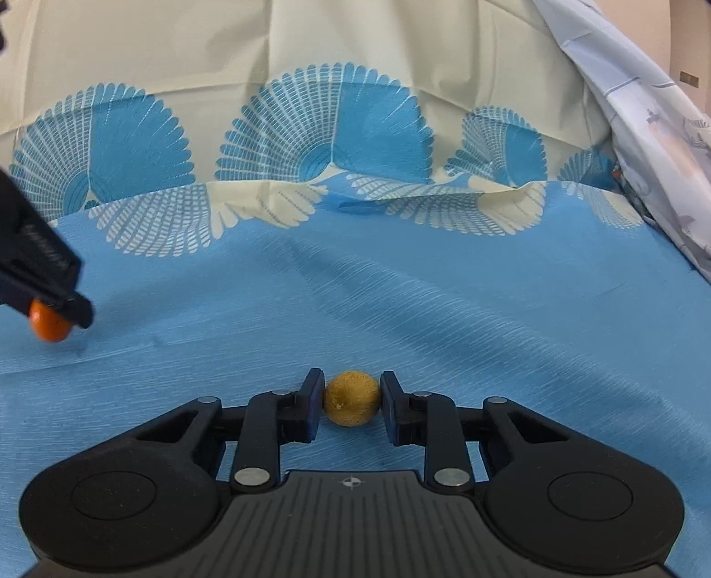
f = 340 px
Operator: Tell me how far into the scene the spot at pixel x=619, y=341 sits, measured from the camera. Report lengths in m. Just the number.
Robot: 0.201
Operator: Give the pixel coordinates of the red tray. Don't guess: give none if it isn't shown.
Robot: none
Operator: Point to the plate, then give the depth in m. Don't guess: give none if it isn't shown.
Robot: none
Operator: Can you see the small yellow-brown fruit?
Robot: Yes.
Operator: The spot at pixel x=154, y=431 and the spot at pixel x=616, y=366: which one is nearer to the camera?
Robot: spot at pixel x=154, y=431
